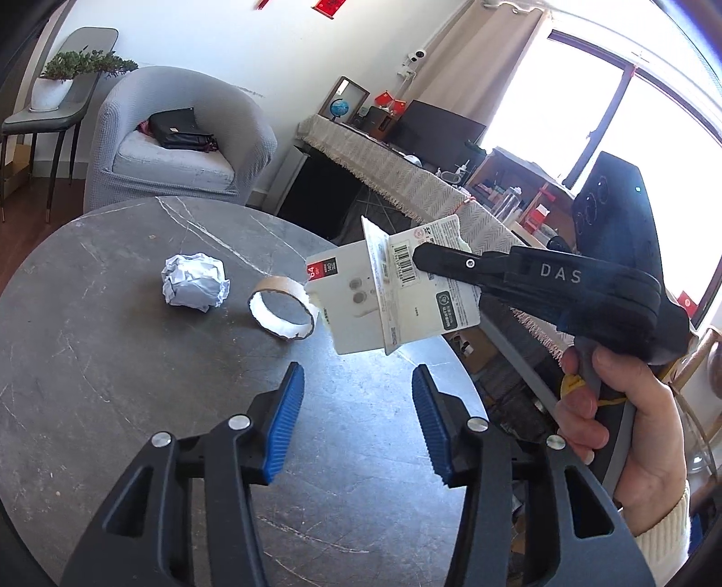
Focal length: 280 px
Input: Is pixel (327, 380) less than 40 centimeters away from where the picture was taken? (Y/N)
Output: Y
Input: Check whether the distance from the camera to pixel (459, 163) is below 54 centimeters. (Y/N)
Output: N
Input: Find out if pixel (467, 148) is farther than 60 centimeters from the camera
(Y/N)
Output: Y
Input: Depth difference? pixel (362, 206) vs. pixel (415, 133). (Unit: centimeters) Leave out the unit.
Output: 27.3
